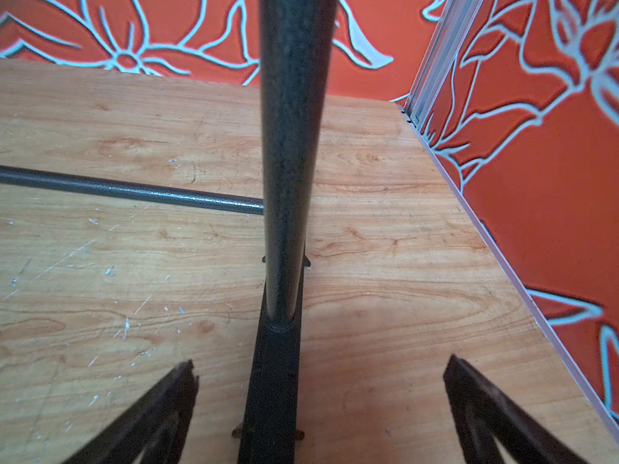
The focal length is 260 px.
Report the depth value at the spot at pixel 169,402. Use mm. ~83 millimetres
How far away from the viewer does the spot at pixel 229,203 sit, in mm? ~240 millimetres
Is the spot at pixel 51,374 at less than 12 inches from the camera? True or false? true
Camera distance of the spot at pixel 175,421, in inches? ~3.4 inches
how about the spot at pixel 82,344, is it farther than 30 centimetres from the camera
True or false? false
